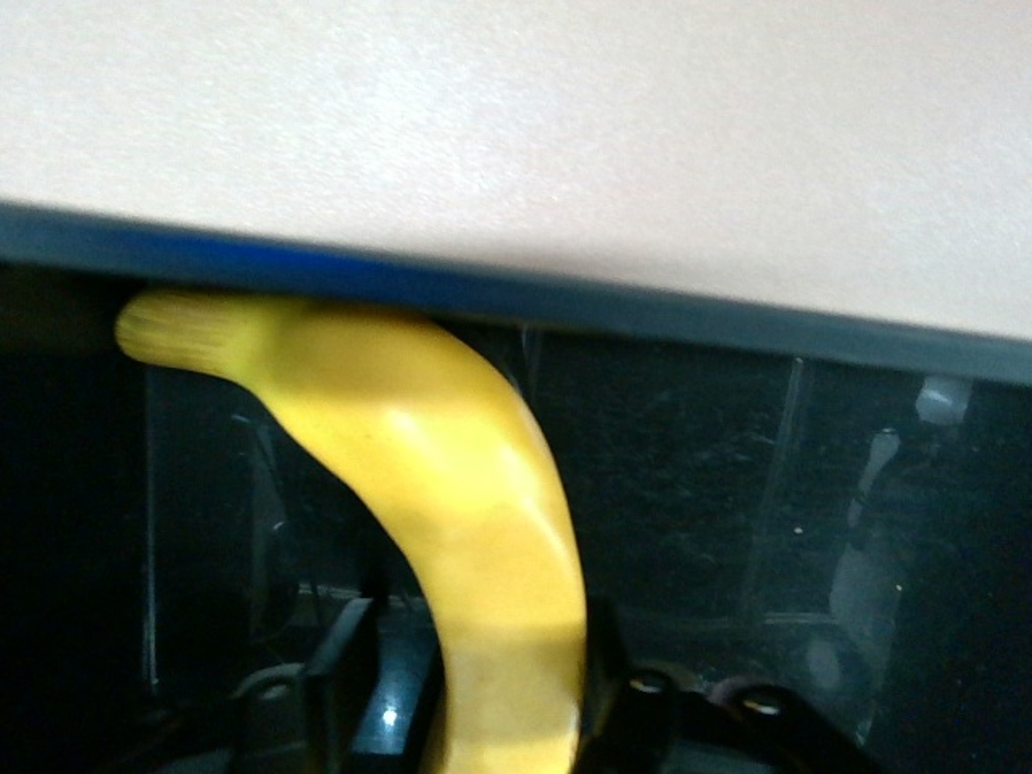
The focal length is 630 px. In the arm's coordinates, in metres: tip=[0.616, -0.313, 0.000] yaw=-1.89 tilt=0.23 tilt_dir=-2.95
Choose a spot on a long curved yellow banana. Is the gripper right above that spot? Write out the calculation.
Long curved yellow banana: at (378, 391)
Spot straight below the gripper: (481, 630)
Gap right in the picture ~ -0.019 m
Gap up in the picture ~ 0.073 m
Picture right, in the arm's axes = (cos(yaw), sin(yaw)) = (cos(-1.89), sin(-1.89)) = (-0.314, -0.949)
Picture up, in the arm's axes = (-sin(yaw), cos(yaw)) = (0.949, -0.314)
Move = gap right * picture right + gap up * picture up = -0.019 * (-0.314, -0.949) + 0.073 * (0.949, -0.314) = (0.075, -0.005) m
New position = tip + move = (0.616, -0.313) + (0.075, -0.005) = (0.691, -0.318) m
Length of the move = sqrt(0.075**2 + (-0.005)**2) = 0.075 m
Lined up (within 0.02 m)? 0.075 >= 0.02, so no
